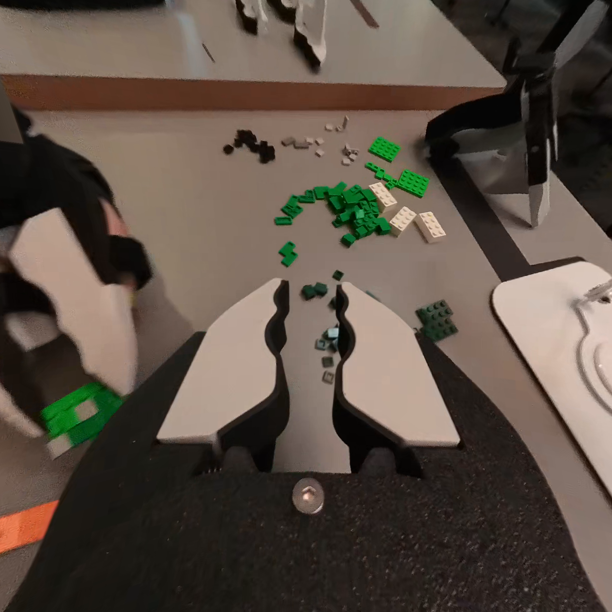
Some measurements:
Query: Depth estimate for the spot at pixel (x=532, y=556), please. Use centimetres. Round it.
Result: 5
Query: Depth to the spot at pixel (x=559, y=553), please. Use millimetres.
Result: 45
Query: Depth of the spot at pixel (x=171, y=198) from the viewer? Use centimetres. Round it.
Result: 26
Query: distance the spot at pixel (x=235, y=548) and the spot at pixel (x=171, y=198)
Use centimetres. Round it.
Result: 28
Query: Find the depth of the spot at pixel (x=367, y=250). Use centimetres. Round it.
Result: 27
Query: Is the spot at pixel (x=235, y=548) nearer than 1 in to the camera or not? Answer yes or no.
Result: No
